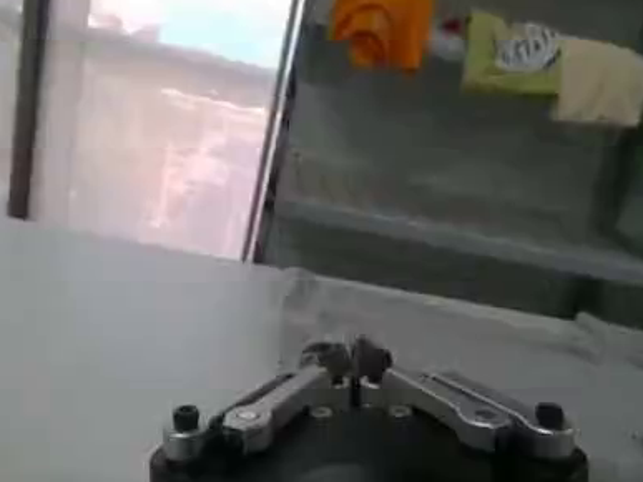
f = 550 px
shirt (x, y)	x=613, y=359
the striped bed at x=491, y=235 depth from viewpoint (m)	no striped bed visible
